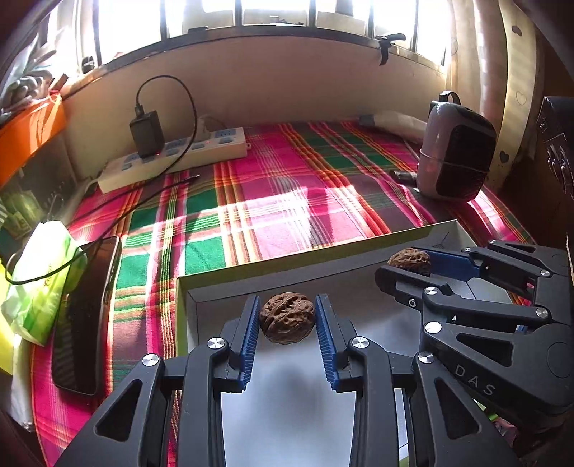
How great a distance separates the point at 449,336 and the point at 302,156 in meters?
0.296

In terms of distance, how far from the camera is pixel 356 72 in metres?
0.345

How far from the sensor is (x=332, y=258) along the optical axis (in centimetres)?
15.3

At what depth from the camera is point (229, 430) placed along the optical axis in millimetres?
93

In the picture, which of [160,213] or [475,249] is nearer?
[475,249]

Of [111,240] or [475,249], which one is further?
[111,240]

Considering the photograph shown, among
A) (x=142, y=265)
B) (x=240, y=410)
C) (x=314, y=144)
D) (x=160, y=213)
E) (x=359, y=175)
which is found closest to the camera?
(x=240, y=410)

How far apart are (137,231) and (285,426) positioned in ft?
0.749

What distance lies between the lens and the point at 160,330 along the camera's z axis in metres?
0.136

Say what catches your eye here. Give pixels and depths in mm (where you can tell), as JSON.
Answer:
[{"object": "brown walnut", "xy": [287, 318], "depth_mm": 101}, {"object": "phone", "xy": [86, 313]}, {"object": "shallow white box", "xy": [201, 291], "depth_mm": 141}, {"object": "plaid cloth", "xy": [273, 201], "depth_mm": 229}]

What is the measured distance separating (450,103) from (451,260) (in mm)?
190

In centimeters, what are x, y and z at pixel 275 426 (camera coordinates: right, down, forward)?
(-0.7, 10.7, 9.8)

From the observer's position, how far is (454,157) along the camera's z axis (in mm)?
186

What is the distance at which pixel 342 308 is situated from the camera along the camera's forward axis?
0.150m

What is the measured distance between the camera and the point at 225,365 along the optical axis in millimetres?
71

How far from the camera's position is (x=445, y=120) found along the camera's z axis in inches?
6.53

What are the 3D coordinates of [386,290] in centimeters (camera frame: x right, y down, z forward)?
(6.5, 3.1, 13.2)

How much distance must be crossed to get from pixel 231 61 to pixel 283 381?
45.3cm
